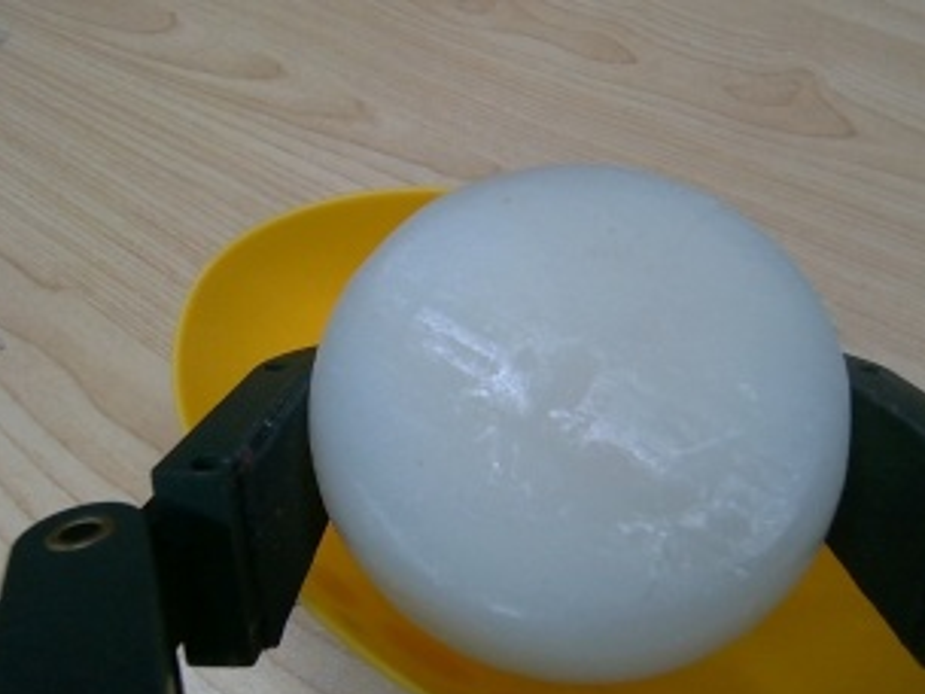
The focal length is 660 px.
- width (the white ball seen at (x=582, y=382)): 0.061 m
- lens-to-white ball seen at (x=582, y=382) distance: 0.071 m
